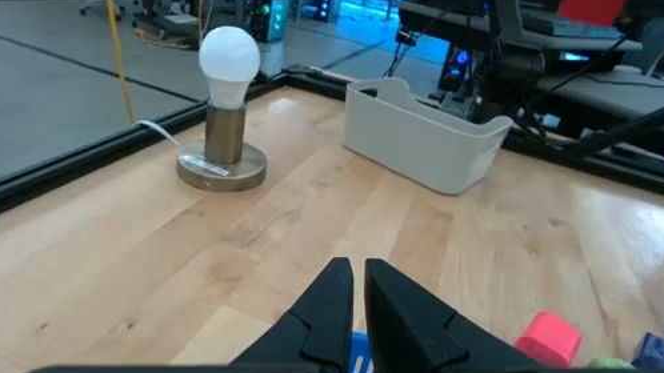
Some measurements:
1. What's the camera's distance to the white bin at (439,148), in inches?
19.9 inches
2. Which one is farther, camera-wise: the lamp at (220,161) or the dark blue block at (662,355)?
the lamp
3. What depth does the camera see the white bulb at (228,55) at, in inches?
15.8 inches
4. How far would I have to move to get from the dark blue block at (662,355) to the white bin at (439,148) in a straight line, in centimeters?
28.0 centimeters
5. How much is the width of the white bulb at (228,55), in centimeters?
5.3 centimeters
